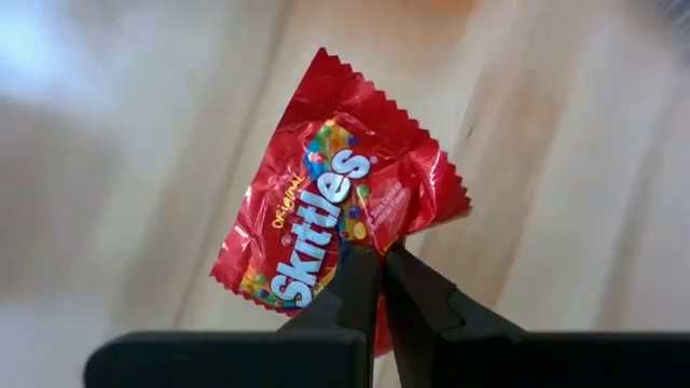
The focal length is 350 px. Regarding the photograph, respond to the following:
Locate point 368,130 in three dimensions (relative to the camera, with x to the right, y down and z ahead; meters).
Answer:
(0.006, -0.020, 0.105)

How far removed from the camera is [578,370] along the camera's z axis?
0.035m

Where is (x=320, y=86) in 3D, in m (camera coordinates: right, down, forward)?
(-0.008, -0.034, 0.108)

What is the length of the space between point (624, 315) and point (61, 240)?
0.273 meters

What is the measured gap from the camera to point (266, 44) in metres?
0.172

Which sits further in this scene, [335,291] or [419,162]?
[419,162]

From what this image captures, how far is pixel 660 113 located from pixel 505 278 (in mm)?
107

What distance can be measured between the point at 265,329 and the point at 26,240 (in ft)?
0.423

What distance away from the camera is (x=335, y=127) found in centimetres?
10.7

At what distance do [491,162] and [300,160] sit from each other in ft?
0.328

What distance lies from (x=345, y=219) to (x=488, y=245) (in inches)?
3.54

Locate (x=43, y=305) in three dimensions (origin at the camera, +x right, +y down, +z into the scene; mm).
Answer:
(-151, 54, 172)

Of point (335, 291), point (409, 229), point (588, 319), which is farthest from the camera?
point (588, 319)

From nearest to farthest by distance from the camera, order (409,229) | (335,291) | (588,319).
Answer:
1. (335,291)
2. (409,229)
3. (588,319)

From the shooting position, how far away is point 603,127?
0.164 m

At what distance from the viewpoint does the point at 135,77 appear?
0.175 meters

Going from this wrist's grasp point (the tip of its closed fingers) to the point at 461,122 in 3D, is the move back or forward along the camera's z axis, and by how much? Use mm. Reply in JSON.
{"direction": "forward", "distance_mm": 57}

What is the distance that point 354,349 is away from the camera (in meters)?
0.035

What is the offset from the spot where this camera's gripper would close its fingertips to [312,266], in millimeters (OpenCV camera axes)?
(-22, 3, 1)

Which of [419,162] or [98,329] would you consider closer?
[419,162]

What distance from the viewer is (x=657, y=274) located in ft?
0.525

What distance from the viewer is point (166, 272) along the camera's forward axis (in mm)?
170

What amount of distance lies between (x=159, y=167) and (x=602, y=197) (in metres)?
0.214

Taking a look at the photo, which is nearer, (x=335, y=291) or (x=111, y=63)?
(x=335, y=291)

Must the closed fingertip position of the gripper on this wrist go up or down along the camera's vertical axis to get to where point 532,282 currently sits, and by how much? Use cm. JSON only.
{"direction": "down", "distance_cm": 2.1}

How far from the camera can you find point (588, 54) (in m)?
0.165

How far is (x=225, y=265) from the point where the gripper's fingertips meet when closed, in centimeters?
5.2
